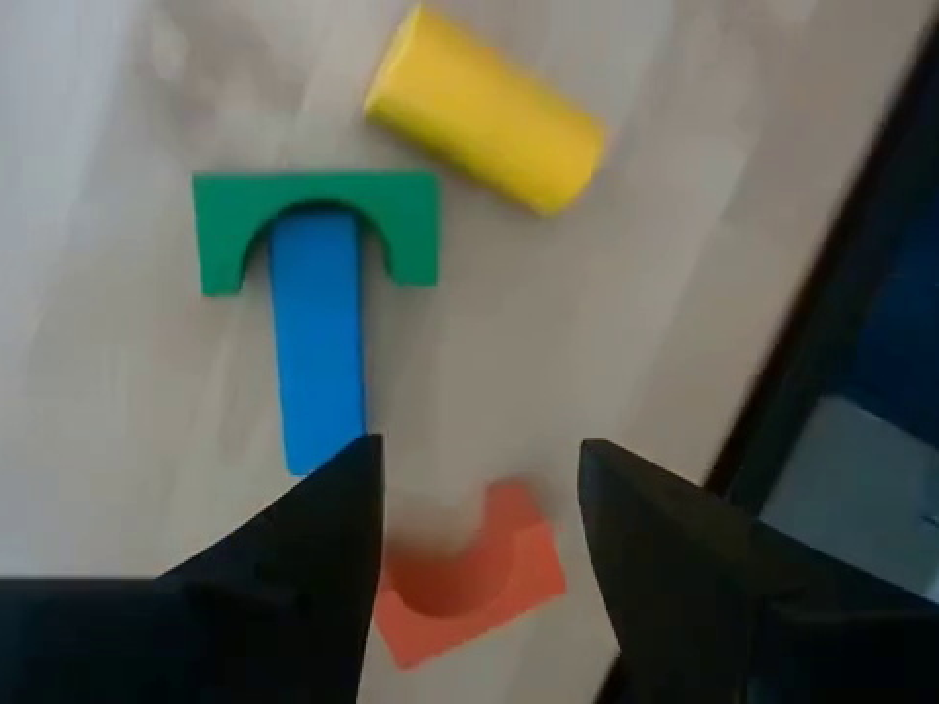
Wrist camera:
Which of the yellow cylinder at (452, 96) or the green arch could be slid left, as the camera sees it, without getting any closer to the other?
the green arch

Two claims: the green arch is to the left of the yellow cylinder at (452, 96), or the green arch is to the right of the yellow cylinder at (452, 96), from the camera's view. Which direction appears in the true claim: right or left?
left

